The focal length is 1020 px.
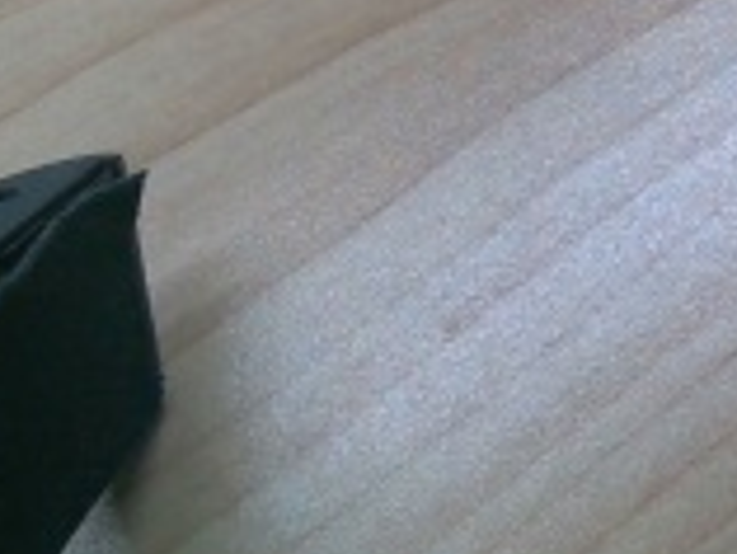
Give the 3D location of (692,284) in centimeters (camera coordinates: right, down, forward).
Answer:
(3.2, 0.1, 9.7)

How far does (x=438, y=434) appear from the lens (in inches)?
3.86

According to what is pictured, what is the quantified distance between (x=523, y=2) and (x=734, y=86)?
0.025 meters

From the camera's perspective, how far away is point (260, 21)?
0.382ft

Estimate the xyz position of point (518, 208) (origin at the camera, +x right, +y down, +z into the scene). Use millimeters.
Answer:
(15, -7, 104)

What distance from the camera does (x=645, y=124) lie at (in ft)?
0.340

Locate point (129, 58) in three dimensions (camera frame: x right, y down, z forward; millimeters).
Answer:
(-25, -24, 118)

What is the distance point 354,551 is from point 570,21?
0.194 ft

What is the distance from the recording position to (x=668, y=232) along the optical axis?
3.92 inches

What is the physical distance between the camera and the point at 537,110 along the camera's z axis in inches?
4.20

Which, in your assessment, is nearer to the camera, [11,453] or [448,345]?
[11,453]

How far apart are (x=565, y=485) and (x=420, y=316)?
0.022 metres

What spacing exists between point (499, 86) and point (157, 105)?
0.120 ft

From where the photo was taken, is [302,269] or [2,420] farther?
[302,269]

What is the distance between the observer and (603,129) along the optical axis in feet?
0.343

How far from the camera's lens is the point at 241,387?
0.103 m

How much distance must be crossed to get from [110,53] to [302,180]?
0.090ft

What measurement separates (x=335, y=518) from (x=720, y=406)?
0.037 metres

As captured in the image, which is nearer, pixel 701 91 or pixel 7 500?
pixel 7 500

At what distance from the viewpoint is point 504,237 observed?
0.103 m

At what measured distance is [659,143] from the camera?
0.103 metres
